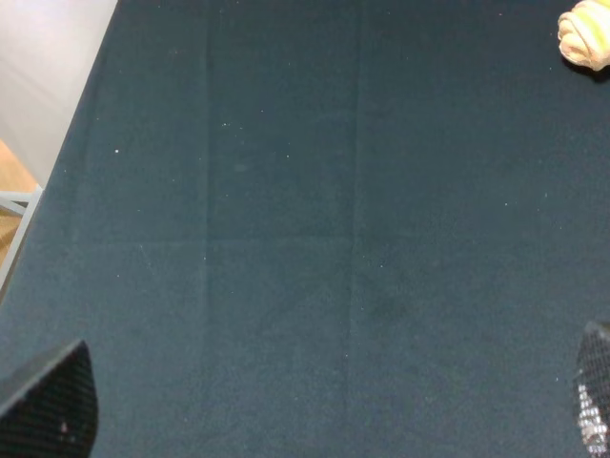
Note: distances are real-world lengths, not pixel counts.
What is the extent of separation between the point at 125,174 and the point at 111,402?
0.560 feet

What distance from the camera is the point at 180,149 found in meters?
0.448

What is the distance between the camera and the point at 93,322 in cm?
37.7

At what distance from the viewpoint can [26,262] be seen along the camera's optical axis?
403 mm

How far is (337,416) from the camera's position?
336mm

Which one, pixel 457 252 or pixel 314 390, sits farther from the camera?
pixel 457 252

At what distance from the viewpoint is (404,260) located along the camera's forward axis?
0.386 metres

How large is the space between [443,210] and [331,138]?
0.103 meters

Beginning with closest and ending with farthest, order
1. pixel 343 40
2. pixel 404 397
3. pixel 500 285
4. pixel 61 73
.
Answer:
1. pixel 404 397
2. pixel 500 285
3. pixel 343 40
4. pixel 61 73

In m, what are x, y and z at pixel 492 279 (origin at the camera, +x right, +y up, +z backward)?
(0.121, -0.034, -0.375)

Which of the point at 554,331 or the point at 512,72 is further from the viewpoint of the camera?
the point at 512,72

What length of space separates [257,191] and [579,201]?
22.4cm

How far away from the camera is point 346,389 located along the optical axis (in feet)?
1.128

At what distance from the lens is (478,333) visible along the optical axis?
1.170 feet

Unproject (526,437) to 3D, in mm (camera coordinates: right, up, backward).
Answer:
(123, -117, -324)

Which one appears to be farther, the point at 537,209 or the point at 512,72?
the point at 512,72

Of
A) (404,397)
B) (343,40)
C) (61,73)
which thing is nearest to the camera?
(404,397)

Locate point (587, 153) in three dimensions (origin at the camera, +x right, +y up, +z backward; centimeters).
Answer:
(20.4, 5.2, -42.2)

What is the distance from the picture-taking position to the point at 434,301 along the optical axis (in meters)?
0.370

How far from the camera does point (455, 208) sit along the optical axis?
404 millimetres

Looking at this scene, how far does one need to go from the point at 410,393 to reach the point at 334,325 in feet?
0.199

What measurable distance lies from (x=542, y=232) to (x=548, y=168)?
0.055 meters

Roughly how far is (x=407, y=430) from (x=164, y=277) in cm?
18.3
